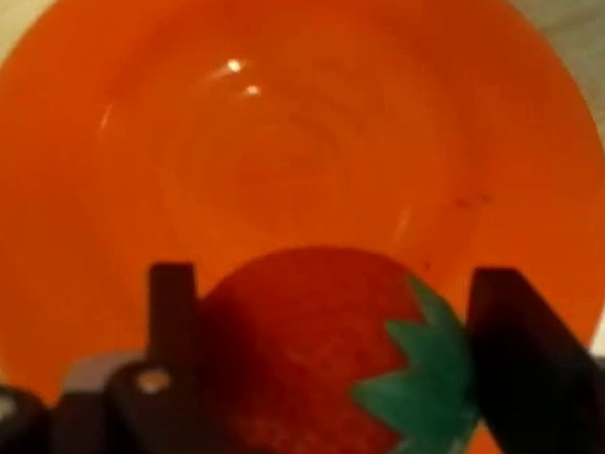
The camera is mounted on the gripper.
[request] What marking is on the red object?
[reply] A green, jagged leaf shape
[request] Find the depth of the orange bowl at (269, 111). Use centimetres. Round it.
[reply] Estimated at 23 cm.
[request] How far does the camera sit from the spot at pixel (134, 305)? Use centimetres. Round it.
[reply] Estimated at 23 cm.
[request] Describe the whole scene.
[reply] A wide, shiny orange dish fills most of the view, seen from above. In front of it, a rounded red object with a jagged green leaf shape sits between the dark jaws of a gripper. The image is blurry, and small patches of a pale surface show at the corners.
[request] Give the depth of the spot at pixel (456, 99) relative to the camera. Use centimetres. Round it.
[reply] The spot at pixel (456, 99) sits about 21 cm away.
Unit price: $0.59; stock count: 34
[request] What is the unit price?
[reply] $0.59
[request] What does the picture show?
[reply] A dark gripper holds a red, strawberry-like object with a green leafy top over an orange dish.
